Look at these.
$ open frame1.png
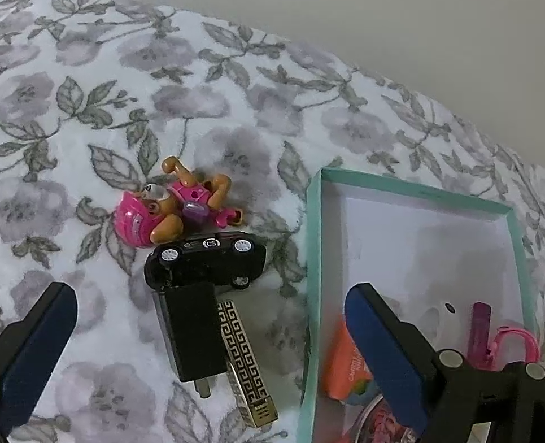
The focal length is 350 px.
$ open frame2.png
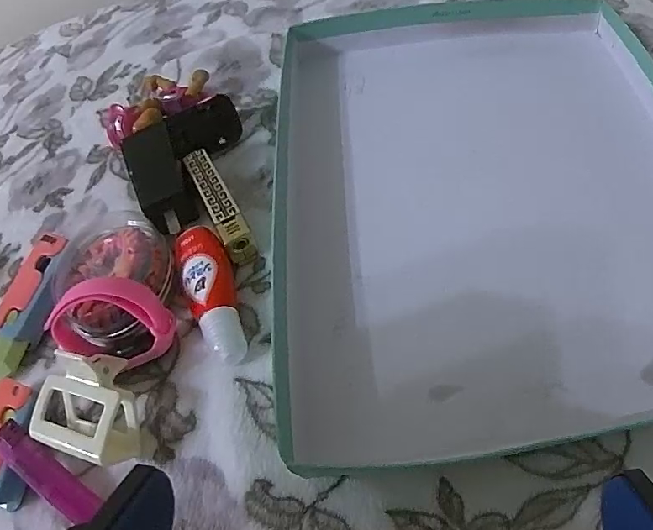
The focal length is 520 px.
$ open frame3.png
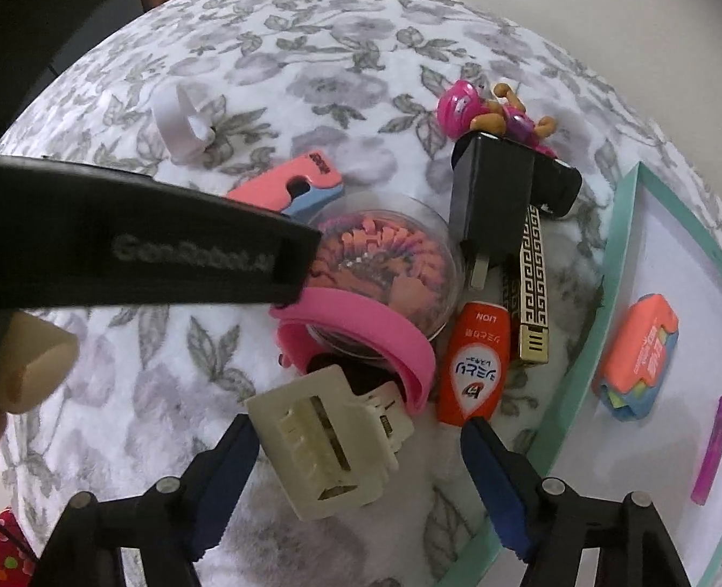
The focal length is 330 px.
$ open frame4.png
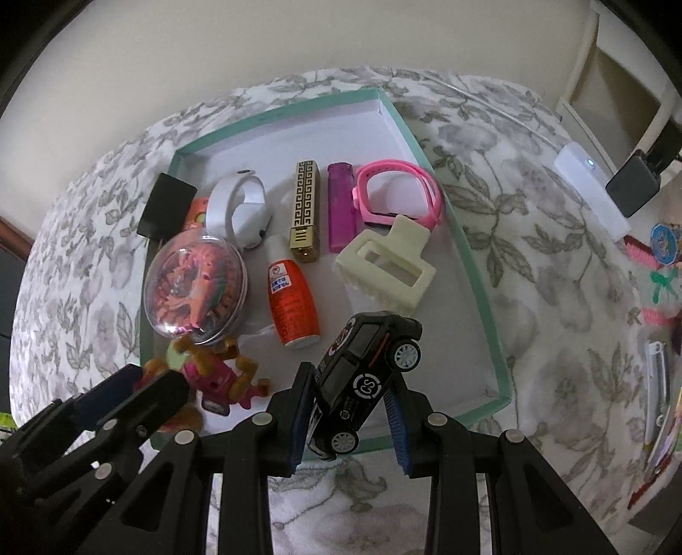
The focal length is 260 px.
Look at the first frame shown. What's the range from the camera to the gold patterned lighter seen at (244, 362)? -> About 0.187 m.
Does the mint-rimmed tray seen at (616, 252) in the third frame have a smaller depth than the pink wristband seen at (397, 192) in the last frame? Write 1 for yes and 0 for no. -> 1
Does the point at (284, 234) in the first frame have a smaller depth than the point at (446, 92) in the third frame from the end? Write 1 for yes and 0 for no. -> 1
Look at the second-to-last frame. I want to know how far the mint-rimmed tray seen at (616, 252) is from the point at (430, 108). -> About 0.148 m.
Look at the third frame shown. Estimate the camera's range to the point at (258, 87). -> About 0.210 m.
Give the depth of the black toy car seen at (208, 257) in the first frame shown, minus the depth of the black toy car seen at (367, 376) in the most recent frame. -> 0.102 m.
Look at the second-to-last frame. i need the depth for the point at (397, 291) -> About 0.124 m.
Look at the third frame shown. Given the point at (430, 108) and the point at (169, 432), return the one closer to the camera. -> The point at (169, 432).
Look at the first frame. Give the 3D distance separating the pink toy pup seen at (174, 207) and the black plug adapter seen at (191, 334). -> About 0.081 m.
